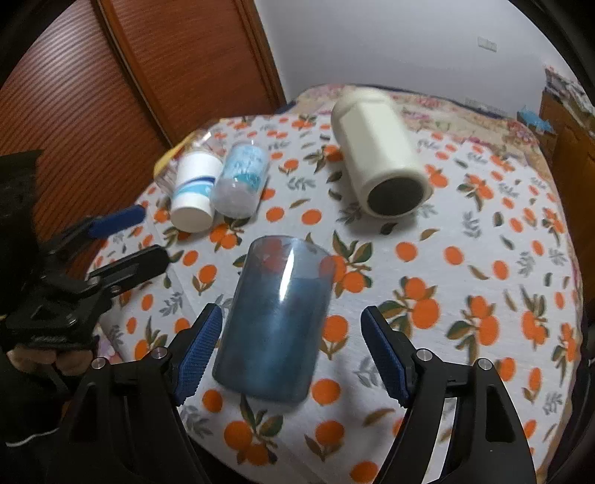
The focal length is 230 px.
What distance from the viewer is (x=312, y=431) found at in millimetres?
125

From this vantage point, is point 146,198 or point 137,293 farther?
point 146,198

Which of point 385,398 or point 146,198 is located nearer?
point 385,398

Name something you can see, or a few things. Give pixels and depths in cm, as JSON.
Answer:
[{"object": "blue cup", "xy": [273, 320], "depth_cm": 12.1}]

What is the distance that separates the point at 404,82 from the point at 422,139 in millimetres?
1873

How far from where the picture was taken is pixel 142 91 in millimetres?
545

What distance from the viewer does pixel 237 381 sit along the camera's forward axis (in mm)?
107

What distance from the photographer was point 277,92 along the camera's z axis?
1205mm

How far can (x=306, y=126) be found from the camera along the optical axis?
352mm

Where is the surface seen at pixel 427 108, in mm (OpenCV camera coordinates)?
(677, -689, 834)

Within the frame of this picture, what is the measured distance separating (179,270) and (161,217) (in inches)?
4.73

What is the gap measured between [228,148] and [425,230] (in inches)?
13.38

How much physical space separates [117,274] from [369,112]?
0.25m

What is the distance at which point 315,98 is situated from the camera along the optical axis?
3.374 feet

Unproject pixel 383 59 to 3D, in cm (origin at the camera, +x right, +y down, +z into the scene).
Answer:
(77.5, -157.7, 133.0)

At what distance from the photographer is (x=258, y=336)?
0.386ft

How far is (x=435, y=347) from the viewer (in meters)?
0.14

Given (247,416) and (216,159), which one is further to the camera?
(216,159)
